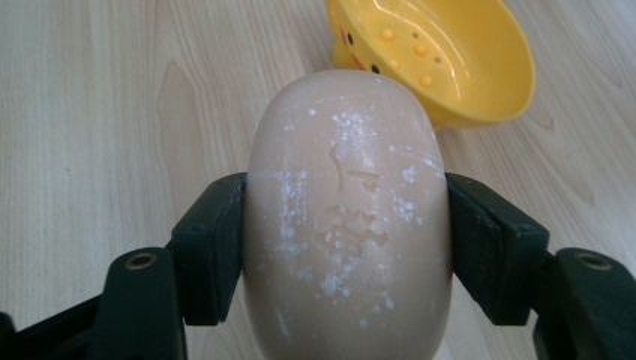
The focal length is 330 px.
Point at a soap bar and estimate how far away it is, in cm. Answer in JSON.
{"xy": [347, 227], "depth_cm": 6.9}
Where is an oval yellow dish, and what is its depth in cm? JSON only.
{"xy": [444, 45], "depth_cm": 19.8}
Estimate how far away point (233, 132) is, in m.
0.193
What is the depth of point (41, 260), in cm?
16.4
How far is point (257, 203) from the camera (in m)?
0.077
